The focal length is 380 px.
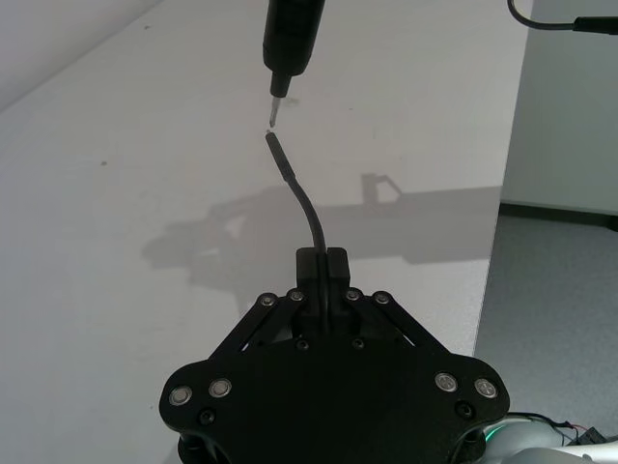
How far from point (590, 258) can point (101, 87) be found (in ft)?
4.242

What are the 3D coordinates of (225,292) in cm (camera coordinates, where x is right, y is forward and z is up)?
(-6.2, 28.8, -4.4)

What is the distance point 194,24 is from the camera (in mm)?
531

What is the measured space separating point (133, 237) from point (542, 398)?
1.031 meters

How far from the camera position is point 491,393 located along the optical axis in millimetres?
105

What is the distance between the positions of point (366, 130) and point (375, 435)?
0.321 meters

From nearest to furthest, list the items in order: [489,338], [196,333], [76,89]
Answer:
[196,333] → [76,89] → [489,338]

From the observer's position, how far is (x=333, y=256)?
0.166 metres

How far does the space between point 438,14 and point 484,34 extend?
2.67 inches

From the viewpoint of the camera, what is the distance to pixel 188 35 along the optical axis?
513mm

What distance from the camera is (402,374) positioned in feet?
0.356

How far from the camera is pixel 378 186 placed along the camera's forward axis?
33.4 centimetres

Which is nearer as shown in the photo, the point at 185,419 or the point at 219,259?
the point at 185,419

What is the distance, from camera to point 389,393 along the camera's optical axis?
104mm

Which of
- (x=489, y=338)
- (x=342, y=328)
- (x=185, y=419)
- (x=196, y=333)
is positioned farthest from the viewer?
(x=489, y=338)

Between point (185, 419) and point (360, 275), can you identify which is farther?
point (360, 275)

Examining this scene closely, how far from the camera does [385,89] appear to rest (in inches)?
16.09

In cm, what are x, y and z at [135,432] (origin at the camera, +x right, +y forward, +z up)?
(-11.1, 24.3, -12.8)

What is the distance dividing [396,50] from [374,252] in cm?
28.1

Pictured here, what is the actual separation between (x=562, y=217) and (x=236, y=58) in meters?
1.167

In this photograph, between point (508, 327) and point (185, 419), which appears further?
point (508, 327)

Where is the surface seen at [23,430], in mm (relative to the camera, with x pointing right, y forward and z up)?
(-186, 247, -129)

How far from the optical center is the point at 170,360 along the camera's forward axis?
0.860ft
